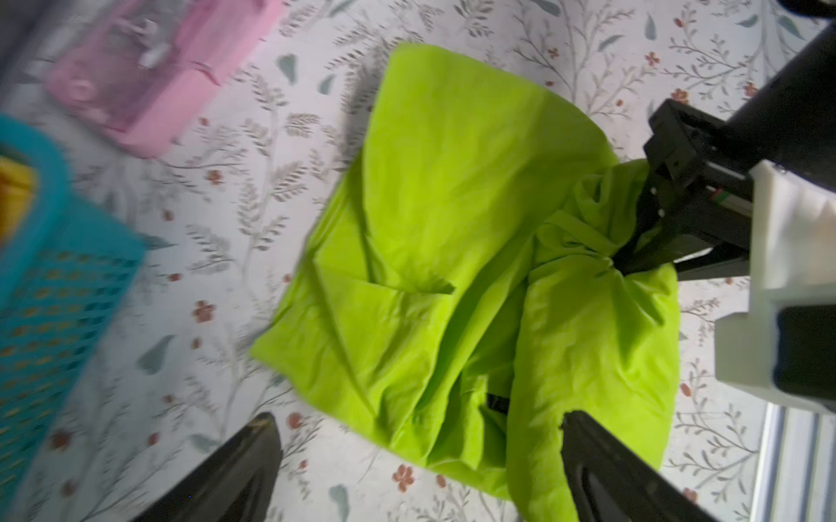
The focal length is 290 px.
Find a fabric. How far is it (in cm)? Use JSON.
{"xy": [457, 294], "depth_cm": 23.1}
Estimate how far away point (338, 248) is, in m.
0.240
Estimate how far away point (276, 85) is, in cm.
26.6
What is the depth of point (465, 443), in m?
0.200
